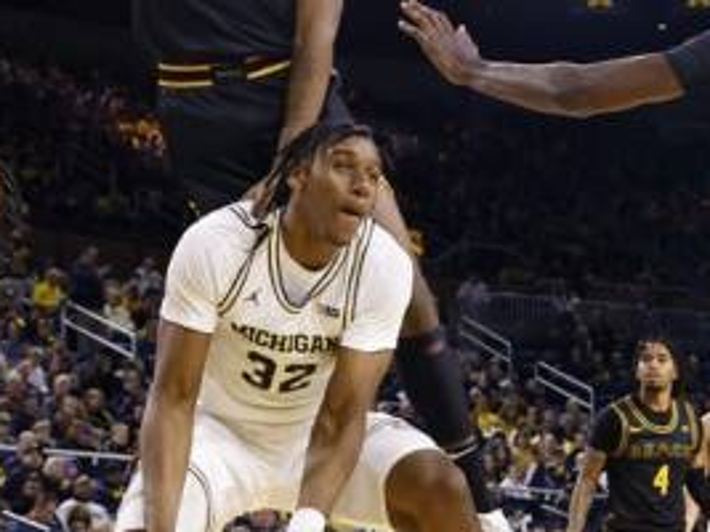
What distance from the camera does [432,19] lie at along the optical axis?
16.4 feet

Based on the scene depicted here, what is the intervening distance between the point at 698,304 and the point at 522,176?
443 cm

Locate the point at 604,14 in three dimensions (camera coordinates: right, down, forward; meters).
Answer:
(4.56, -4.59, 33.28)

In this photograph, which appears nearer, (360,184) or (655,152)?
(360,184)

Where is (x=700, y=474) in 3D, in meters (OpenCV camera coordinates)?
(1.81, 1.09, 9.67)

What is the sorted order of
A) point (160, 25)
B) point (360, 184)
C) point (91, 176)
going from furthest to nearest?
1. point (91, 176)
2. point (160, 25)
3. point (360, 184)

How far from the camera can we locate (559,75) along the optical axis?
191 inches

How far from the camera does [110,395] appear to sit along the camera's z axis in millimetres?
17856

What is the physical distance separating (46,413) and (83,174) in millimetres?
12049

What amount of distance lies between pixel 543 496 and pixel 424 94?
18.6 m

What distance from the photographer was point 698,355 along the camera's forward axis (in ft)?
97.0

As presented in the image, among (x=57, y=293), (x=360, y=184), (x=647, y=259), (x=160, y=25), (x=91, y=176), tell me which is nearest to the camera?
(x=360, y=184)

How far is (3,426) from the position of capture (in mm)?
15304

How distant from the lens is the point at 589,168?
35.3 meters

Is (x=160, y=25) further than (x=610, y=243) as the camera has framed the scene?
No

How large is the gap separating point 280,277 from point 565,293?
83.2 ft

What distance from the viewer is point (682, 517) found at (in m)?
9.90

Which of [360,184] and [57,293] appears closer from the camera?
[360,184]

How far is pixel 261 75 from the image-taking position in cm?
513

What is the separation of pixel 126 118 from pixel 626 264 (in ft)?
30.3

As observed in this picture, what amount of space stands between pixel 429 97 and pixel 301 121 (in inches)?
1220

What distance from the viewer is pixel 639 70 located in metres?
4.77

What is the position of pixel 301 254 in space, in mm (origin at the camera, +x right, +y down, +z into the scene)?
(-128, -29, 4399)
